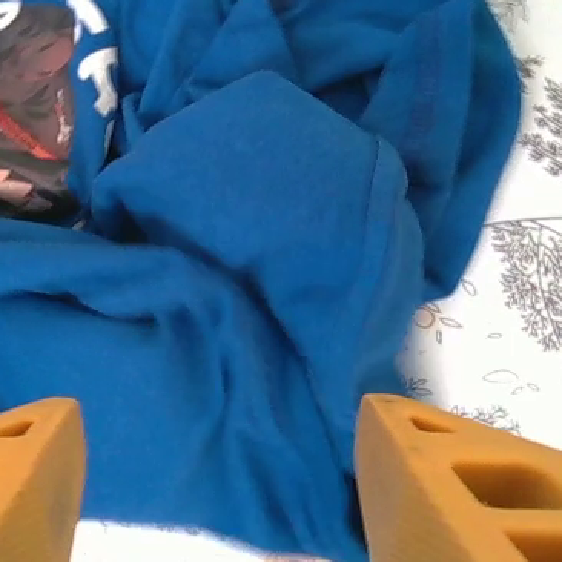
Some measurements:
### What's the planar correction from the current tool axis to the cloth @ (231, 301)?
Shift 0.5 centimetres to the right and 5.4 centimetres down.

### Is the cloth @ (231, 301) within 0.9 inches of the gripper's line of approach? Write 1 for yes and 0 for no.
0

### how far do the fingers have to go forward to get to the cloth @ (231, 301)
It's 11.1 centimetres.

